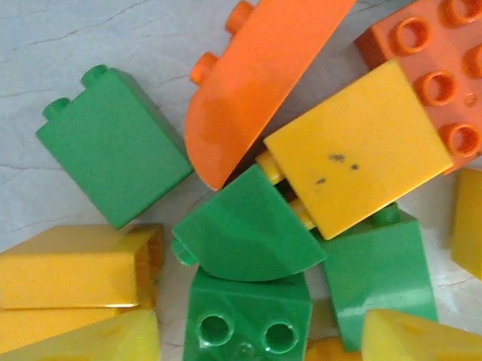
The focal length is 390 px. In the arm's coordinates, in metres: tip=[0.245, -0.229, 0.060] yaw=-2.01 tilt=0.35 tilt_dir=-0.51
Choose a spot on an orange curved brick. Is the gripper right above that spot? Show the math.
Orange curved brick: at (269, 64)
Where the gripper would land: (259, 321)
Offset right in the image ≈ 0.003 m
Offset up in the image ≈ 0.064 m
Image right, in the arm's axes = (cos(yaw), sin(yaw)) = (cos(-2.01), sin(-2.01)) = (-0.425, -0.905)
Image up, in the arm's axes = (-sin(yaw), cos(yaw)) = (0.905, -0.425)
Move = offset right × image right + offset up × image up = 0.003 × (-0.425, -0.905) + 0.064 × (0.905, -0.425) = (0.057, -0.030) m
Target = tip + move = (0.245, -0.229) + (0.057, -0.030) = (0.302, -0.259) m
Distance to move = √(0.057² + (-0.030)²) = 0.064 m
Lined up (within 0.02 m)? 0.064 ≥ 0.02, so no
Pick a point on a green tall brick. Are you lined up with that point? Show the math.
Green tall brick: at (115, 148)
Where the gripper would land: (259, 321)
Offset right in the image ≈ -0.041 m
Offset up in the image ≈ 0.044 m
Image right, in the arm's axes = (cos(yaw), sin(yaw)) = (cos(-2.01), sin(-2.01)) = (-0.425, -0.905)
Image up, in the arm's axes = (-sin(yaw), cos(yaw)) = (0.905, -0.425)
Move = offset right × image right + offset up × image up = -0.041 × (-0.425, -0.905) + 0.044 × (0.905, -0.425) = (0.057, 0.018) m
Target = tip + move = (0.245, -0.229) + (0.057, 0.018) = (0.302, -0.211) m
Distance to move = √(0.057² + 0.018²) = 0.060 m
Lined up (within 0.02 m)? 0.060 ≥ 0.02, so no
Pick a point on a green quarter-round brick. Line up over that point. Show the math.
Green quarter-round brick: at (243, 237)
Where the gripper would land: (259, 321)
Offset right in the image ≈ -0.004 m
Offset up in the image ≈ 0.020 m
Image right, in the arm's axes = (cos(yaw), sin(yaw)) = (cos(-2.01), sin(-2.01)) = (-0.425, -0.905)
Image up, in the arm's axes = (-sin(yaw), cos(yaw)) = (0.905, -0.425)
Move = offset right × image right + offset up × image up = -0.004 × (-0.425, -0.905) + 0.020 × (0.905, -0.425) = (0.020, -0.005) m
Target = tip + move = (0.245, -0.229) + (0.020, -0.005) = (0.265, -0.234) m
Distance to move = √(0.020² + (-0.005)²) = 0.021 m
Lined up to begin with (within 0.02 m)? 0.021 ≥ 0.02, so no
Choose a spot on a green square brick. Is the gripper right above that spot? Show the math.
Green square brick: at (243, 340)
Where the gripper would land: (259, 321)
Offset right in the image ≈ -0.004 m
Offset up in the image ≈ -0.005 m
Image right, in the arm's axes = (cos(yaw), sin(yaw)) = (cos(-2.01), sin(-2.01)) = (-0.425, -0.905)
Image up, in the arm's axes = (-sin(yaw), cos(yaw)) = (0.905, -0.425)
Move = offset right × image right + offset up × image up = -0.004 × (-0.425, -0.905) + (-0.005) × (0.905, -0.425) = (-0.003, 0.006) m
Target = tip + move = (0.245, -0.229) + (-0.003, 0.006) = (0.242, -0.223) m
Distance to move = √((-0.003)² + 0.006²) = 0.007 m
Lined up (within 0.02 m)? 0.007 < 0.02, so yes
